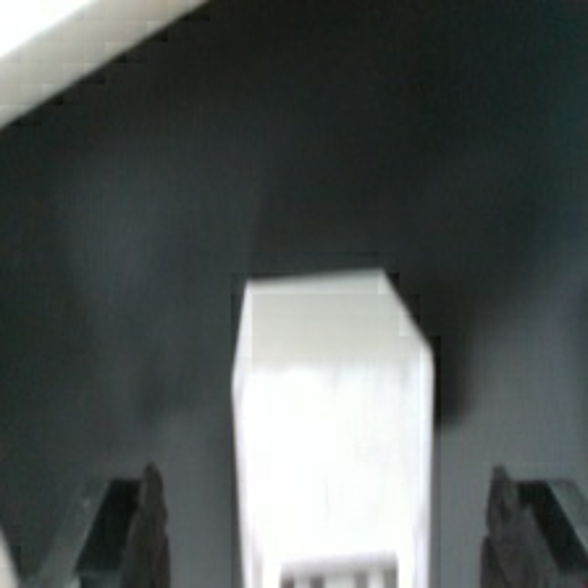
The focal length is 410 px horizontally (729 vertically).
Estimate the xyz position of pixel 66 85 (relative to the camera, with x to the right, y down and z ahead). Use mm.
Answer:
(-47, -23, 85)

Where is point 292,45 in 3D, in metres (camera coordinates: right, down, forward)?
(-0.001, -0.028, 0.086)

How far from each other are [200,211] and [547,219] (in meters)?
0.077

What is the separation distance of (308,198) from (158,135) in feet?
0.106

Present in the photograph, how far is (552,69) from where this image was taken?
87 mm

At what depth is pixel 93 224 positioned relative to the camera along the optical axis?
89 mm

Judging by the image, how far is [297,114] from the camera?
88 mm

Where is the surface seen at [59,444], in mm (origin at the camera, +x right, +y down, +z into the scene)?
(-55, 20, 95)

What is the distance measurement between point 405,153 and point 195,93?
0.149 feet

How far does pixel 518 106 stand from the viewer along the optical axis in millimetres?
89

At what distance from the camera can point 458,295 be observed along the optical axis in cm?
9.5

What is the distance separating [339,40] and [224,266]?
0.037 m

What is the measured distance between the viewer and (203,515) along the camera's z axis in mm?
99

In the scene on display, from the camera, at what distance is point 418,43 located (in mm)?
87

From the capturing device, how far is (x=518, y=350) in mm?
96

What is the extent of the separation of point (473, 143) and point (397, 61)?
0.020 m

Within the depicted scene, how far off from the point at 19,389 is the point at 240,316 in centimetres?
5.0

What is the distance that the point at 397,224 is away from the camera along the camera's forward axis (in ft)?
0.303
